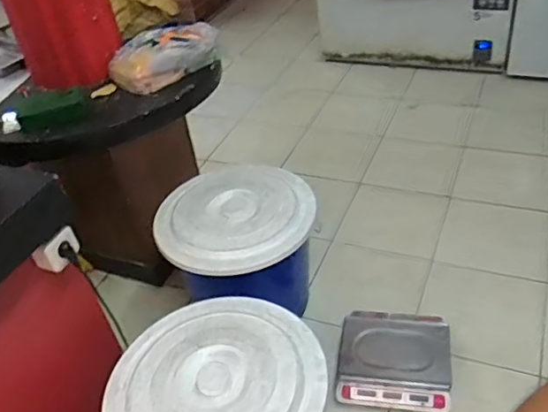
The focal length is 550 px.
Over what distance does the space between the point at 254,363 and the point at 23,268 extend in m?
0.561

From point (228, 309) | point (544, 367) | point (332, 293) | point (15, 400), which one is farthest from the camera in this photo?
point (332, 293)

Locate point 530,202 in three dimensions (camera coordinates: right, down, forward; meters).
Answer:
(1.097, -0.013, 2.305)

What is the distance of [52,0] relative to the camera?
175.0 cm

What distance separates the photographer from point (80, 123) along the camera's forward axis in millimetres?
1631

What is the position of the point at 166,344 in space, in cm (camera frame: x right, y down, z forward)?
(-26.4, 34.1, 136.2)

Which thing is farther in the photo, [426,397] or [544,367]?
[544,367]

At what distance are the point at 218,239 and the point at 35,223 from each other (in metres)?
0.778

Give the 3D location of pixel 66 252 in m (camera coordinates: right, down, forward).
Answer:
(-0.458, 0.103, 1.235)

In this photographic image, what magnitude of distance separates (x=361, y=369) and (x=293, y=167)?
114.9 cm

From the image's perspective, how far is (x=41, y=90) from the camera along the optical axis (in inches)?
76.65

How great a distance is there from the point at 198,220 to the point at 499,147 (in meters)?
1.603

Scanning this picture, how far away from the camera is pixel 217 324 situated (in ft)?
4.581

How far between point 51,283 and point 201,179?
74.5 centimetres

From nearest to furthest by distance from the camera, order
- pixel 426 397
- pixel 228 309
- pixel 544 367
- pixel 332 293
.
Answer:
pixel 228 309
pixel 426 397
pixel 544 367
pixel 332 293

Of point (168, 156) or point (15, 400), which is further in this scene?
point (168, 156)

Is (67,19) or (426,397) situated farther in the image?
(67,19)

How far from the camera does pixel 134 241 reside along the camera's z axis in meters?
2.128

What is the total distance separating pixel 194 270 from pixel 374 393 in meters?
0.643

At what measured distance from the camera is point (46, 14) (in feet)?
5.787

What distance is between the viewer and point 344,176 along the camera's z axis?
97.65 inches

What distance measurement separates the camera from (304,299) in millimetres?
2070

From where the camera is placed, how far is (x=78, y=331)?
1303 millimetres
